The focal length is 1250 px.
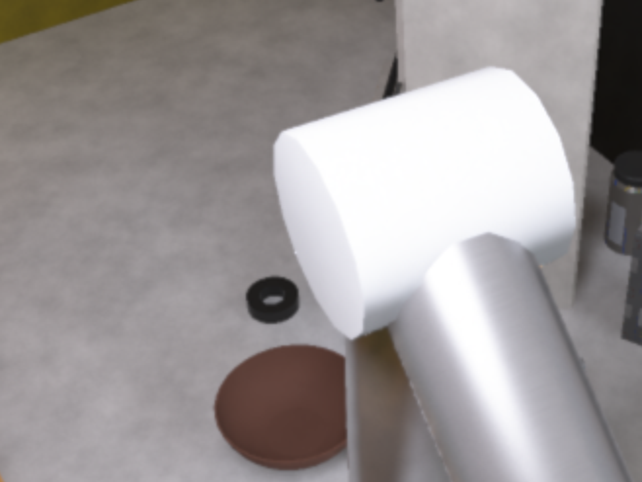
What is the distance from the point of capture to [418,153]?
59.6cm

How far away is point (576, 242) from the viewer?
1.470 m

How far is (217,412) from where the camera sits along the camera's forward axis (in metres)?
1.400

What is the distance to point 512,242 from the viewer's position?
2.002 feet

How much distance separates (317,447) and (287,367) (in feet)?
0.348

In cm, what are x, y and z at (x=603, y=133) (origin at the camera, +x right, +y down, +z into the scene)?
(46.6, -17.8, 204.0)

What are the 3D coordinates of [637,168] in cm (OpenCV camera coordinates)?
(39.4, -9.1, 153.6)

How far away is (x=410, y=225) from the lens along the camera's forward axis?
0.588 m

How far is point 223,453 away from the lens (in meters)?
1.428

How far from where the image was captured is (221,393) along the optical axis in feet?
4.664

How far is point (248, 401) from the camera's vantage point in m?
1.454

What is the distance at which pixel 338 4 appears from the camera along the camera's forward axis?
2103 millimetres

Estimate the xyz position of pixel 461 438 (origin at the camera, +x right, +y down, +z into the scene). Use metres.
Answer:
(0.066, 0.094, 0.593)
